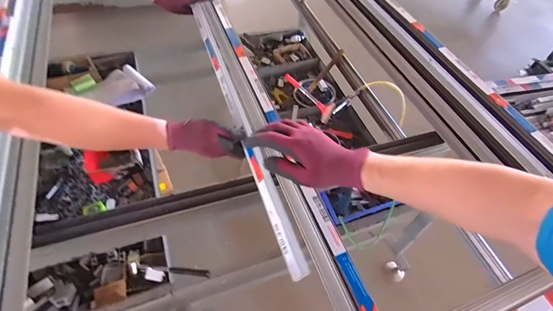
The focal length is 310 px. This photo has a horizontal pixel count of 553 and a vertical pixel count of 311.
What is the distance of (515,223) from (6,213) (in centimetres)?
94.3

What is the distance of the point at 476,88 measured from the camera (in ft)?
2.85

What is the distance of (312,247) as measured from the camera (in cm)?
60.8

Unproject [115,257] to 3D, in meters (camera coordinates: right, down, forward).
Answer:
(-0.523, 0.334, 1.023)

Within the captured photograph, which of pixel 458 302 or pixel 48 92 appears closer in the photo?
pixel 48 92

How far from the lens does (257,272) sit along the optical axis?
1.00 meters

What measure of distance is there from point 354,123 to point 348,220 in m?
0.55

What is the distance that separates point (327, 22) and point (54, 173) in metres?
1.36

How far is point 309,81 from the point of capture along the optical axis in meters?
1.55

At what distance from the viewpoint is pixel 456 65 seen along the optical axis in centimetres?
91.8

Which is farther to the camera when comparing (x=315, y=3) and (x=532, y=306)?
(x=315, y=3)

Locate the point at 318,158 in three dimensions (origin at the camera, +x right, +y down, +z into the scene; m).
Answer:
(0.066, 0.005, 0.466)

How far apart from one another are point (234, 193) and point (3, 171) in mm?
527

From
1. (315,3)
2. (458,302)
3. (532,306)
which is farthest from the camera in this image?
(315,3)

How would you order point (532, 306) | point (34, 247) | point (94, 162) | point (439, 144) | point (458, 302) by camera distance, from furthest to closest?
point (458, 302) > point (94, 162) > point (439, 144) > point (34, 247) > point (532, 306)

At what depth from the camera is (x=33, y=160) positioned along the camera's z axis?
2.889 feet

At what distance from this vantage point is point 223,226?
62.58 inches

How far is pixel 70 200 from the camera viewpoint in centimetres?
115.6

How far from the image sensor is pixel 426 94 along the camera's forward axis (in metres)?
1.03

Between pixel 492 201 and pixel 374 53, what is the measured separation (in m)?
1.02

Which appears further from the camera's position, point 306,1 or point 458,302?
point 306,1

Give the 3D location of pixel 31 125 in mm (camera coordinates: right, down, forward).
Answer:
(-403, -49, 536)

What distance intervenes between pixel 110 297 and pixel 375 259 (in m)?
1.16
